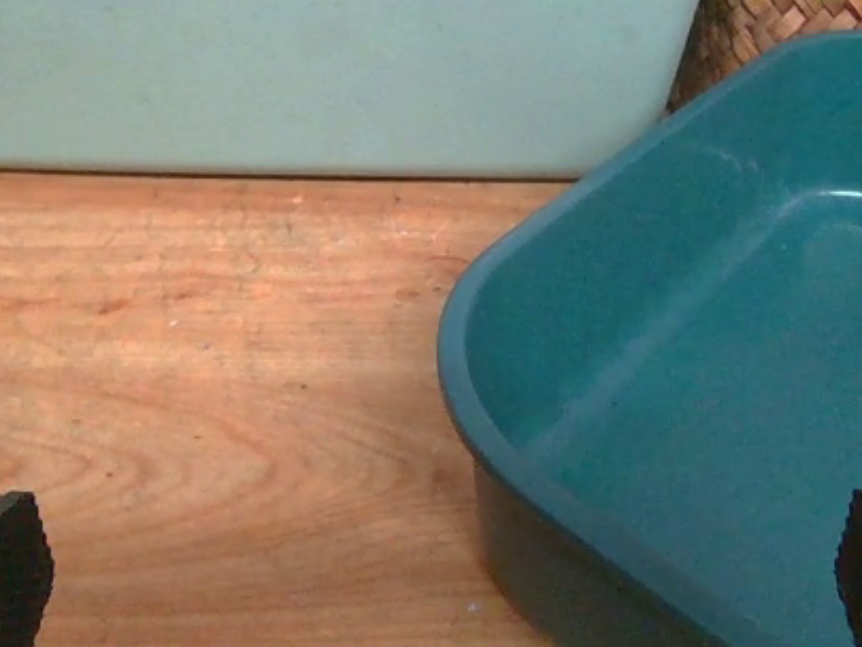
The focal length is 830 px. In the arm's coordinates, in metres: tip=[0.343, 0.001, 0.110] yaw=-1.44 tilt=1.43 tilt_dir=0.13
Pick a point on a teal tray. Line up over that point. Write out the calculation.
Teal tray: pixel (826, 292)
Spot straight below the gripper: below the picture
Error right in the picture ≈ 0.124 m
Error up in the picture ≈ 0.155 m
Picture right, in the arm's axes = (cos(yaw), sin(yaw)) = (cos(-1.44), sin(-1.44)) = (0.130, -0.991)
Picture up, in the arm's axes = (-sin(yaw), cos(yaw)) = (0.991, 0.130)
Move = error right * picture right + error up * picture up = 0.124 * (0.130, -0.991) + 0.155 * (0.991, 0.130) = (0.170, -0.103) m
Goal = tip + move = (0.343, 0.001) + (0.170, -0.103) = (0.513, -0.102) m
Distance to move = sqrt(0.170^2 + (-0.103)^2) = 0.199 m
Already lined up (within 0.02 m)? 0.199 >= 0.02, so no
